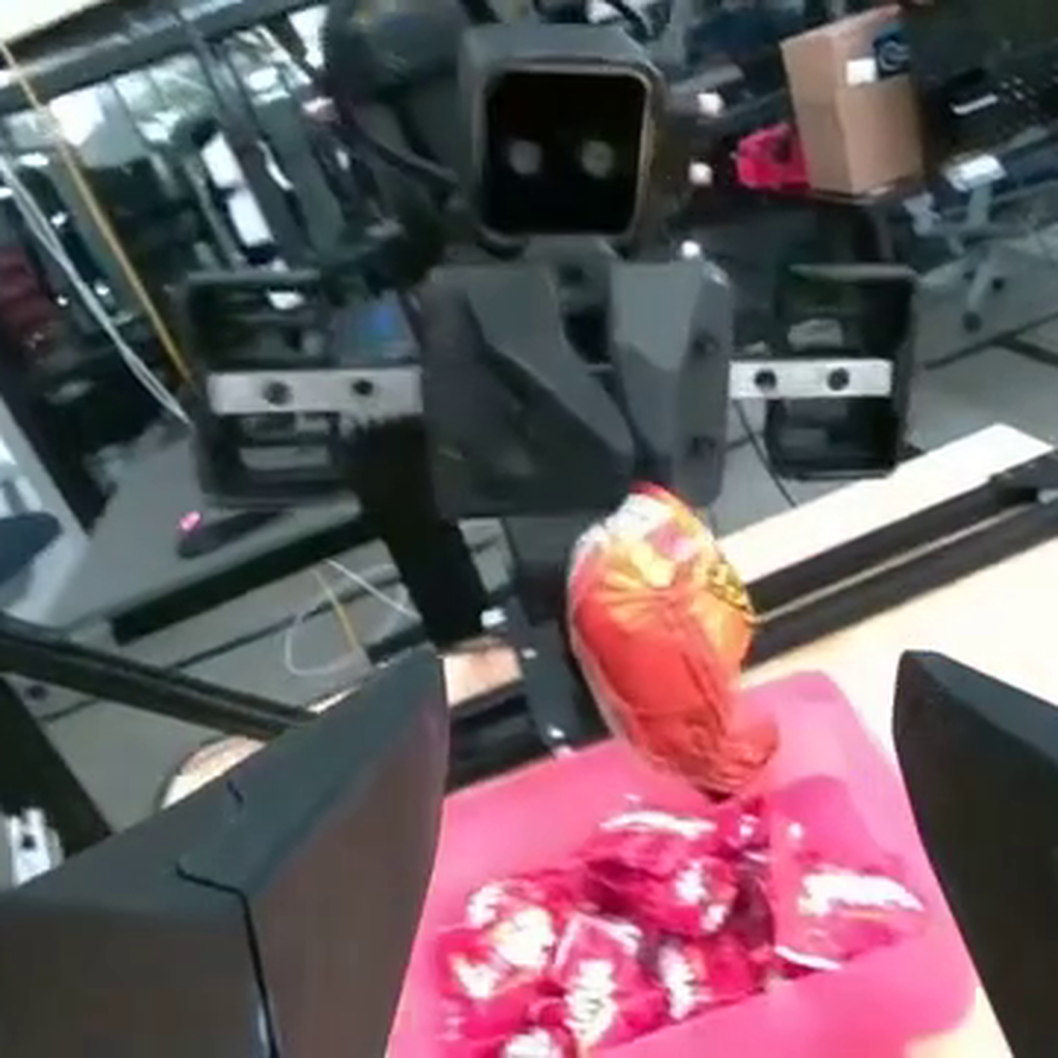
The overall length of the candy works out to 2.2 in.
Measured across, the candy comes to 1.2 in.
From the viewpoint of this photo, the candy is 6.5 in away.
